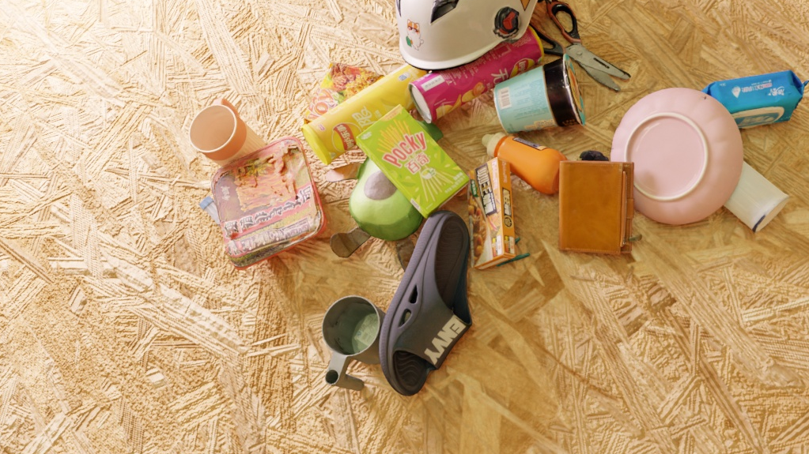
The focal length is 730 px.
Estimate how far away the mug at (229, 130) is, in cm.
118.9
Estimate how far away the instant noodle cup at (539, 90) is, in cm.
110.4
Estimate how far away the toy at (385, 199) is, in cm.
110.4
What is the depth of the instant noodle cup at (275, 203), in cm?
114.2
